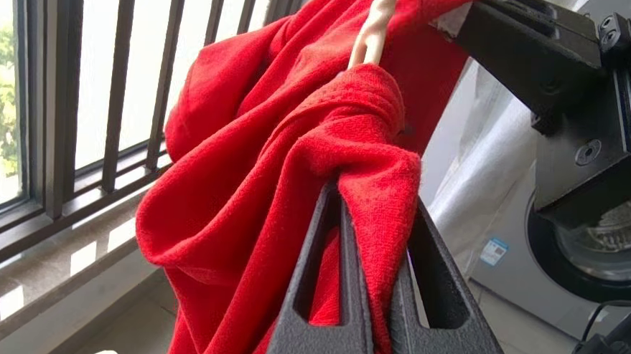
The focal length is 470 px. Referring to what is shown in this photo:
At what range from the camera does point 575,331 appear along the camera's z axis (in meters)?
1.525

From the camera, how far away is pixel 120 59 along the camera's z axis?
0.826 m

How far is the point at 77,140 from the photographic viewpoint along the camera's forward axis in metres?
0.886

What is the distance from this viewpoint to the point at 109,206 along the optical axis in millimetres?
1006

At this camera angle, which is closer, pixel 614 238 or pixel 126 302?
pixel 126 302

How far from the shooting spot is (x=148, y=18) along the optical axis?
2.951 ft

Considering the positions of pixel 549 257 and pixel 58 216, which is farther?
pixel 549 257

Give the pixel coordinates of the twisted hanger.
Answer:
[381,8]

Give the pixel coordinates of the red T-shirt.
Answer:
[267,179]

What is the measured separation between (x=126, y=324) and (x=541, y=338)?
1.280 meters

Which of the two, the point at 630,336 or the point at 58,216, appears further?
the point at 58,216

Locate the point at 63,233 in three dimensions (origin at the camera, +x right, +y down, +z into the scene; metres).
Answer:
(-0.494, 0.113, 0.917)

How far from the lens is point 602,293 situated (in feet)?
4.503

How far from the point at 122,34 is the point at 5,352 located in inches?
22.51

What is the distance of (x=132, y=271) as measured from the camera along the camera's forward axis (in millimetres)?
1032

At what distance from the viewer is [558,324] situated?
1.535m

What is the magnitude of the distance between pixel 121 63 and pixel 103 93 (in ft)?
0.290

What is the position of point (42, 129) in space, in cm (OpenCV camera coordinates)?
(-45.2, -7.8, 78.5)

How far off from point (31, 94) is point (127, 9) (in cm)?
20.9
